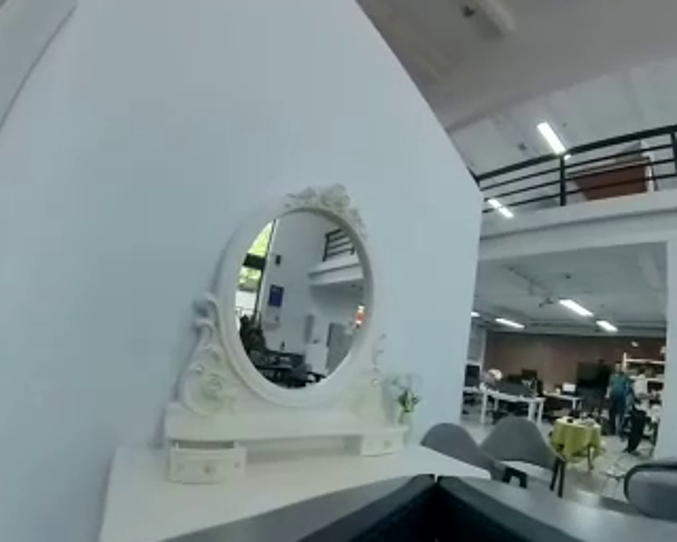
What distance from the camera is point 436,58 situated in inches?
169.61

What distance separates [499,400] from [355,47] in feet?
19.11

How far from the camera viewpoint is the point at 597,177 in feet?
8.76

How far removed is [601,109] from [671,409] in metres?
4.56

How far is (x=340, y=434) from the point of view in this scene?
35.81 inches

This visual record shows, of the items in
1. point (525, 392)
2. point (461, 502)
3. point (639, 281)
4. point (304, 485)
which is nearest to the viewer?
point (461, 502)

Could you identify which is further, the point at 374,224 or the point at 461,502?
the point at 374,224

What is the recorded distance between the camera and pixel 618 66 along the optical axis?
2.96 meters

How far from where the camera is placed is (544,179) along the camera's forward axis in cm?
323.0

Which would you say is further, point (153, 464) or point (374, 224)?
point (374, 224)

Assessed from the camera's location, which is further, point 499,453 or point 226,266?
point 499,453

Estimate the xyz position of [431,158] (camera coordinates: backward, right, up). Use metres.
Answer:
(-1.456, 0.415, 0.542)

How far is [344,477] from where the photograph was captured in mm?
781

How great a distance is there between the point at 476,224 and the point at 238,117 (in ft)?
4.04

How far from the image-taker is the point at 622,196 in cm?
224.3

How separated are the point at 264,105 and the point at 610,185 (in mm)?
3104

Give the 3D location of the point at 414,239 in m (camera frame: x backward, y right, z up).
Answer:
(-1.333, 0.314, 0.139)

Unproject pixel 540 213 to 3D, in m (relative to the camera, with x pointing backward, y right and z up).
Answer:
(-3.023, 2.124, 0.696)

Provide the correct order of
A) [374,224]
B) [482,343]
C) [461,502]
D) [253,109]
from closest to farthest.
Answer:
[461,502], [253,109], [374,224], [482,343]

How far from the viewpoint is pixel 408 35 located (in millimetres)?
4101

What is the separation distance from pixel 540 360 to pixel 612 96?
4.84 m

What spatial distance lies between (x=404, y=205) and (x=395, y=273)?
11.63 inches

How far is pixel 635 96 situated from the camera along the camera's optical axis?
3.19m
